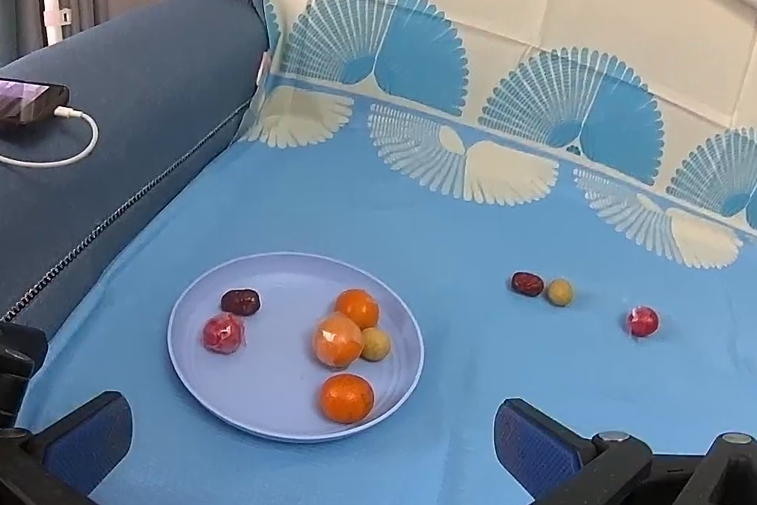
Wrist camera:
width of the plate at x=262, y=390 more than 100 millimeters?
Yes

Should the plate at x=262, y=390 be slid right or left to be centred horizontally, assuming the camera doesn't move?
right

